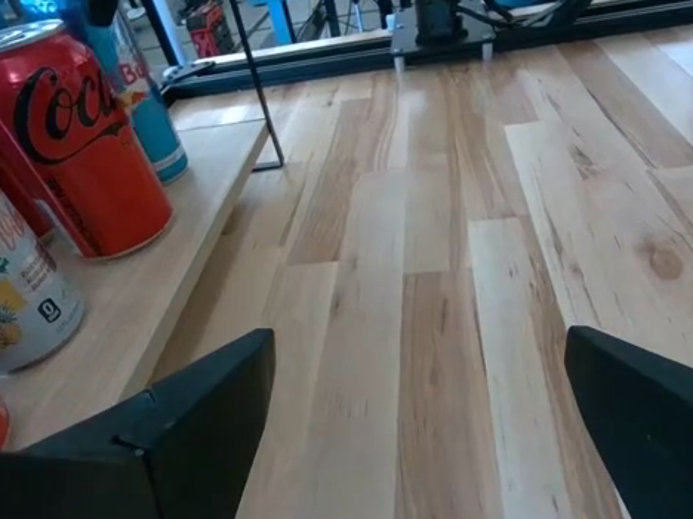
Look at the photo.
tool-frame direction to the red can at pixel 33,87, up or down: up
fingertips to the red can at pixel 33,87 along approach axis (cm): 14
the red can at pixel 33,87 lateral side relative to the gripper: left
